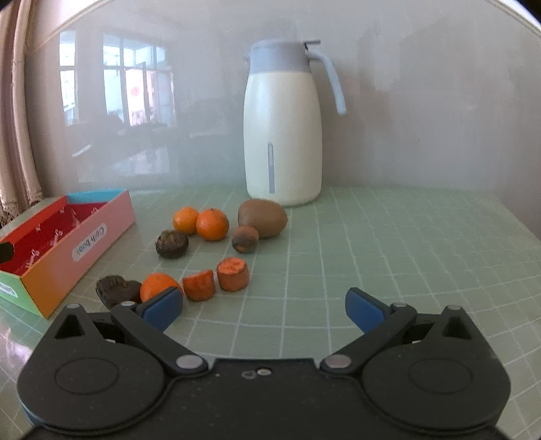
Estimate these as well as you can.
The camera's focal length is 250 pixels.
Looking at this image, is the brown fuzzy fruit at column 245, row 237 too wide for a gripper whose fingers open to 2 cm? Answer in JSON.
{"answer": true}

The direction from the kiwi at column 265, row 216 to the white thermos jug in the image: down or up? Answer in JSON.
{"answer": "up"}

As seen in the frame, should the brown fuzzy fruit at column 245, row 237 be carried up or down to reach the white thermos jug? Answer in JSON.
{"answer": "up"}

